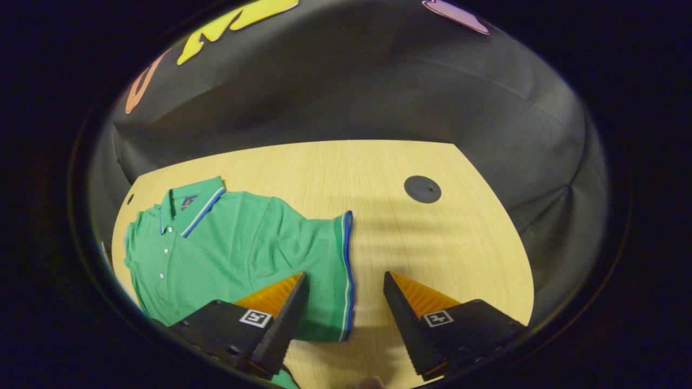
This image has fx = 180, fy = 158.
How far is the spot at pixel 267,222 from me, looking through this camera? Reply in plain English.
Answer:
Approximately 18.3 cm.
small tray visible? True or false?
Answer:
false
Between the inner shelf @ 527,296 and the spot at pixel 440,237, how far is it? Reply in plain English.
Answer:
The camera can't see the inner shelf from here.
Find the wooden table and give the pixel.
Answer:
432,248
